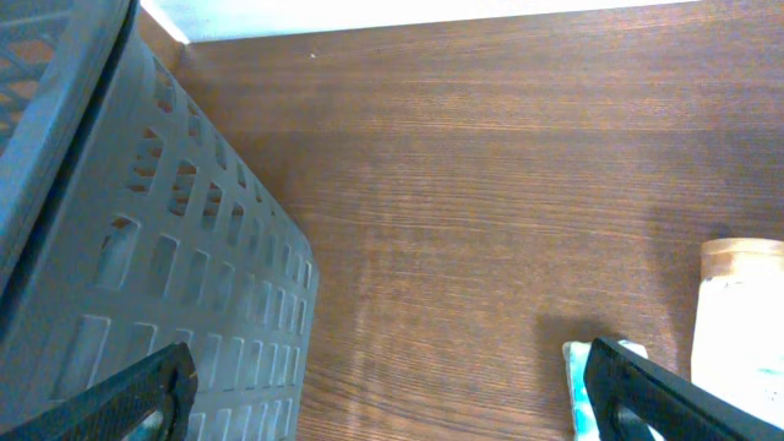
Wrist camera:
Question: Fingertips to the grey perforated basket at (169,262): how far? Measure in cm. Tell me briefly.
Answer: About 11.7 centimetres straight-line.

